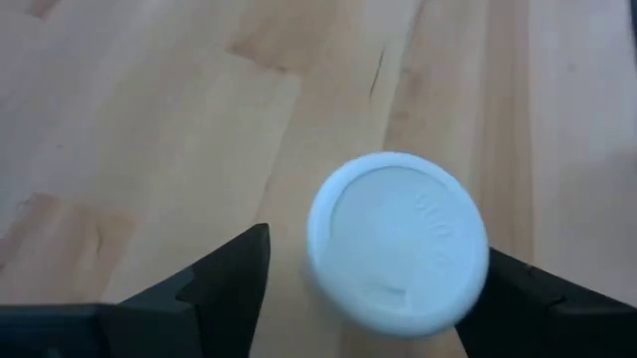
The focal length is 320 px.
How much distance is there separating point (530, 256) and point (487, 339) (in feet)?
0.38

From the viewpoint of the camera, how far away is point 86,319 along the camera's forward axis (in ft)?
0.11

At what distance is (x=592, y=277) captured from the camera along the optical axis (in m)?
0.17

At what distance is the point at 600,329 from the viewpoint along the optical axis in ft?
0.16

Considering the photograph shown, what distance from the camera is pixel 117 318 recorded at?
38 millimetres

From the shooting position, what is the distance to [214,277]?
67mm

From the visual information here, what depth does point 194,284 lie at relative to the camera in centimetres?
6.4

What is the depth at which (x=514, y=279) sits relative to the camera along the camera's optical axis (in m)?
0.07

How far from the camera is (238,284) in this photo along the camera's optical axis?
75 mm

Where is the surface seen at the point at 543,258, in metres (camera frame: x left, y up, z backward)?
(-0.117, -0.039, -0.167)

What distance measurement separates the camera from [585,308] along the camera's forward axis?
0.06m

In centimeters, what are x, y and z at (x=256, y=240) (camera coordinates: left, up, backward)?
(1.8, -1.6, -9.1)

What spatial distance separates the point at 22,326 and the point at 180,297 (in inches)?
1.04

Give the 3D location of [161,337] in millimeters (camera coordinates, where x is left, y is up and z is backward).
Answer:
(23, -22, -46)
